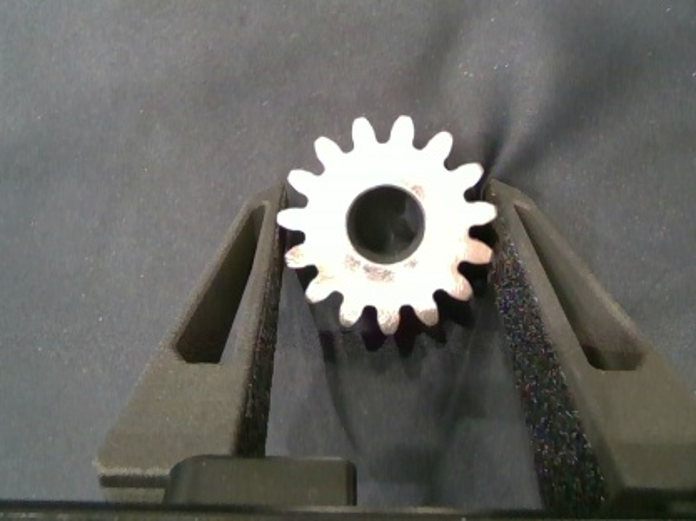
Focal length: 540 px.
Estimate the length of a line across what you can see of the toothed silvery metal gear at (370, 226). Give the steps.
True size ≈ 3.7 cm
Endpoints: (303, 240), (487, 203)
Apparent size = √((487 - 303)² + (240 - 203)²) = 188 px
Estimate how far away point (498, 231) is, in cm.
11.0
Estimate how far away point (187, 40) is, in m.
0.13
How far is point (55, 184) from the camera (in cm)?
13.3
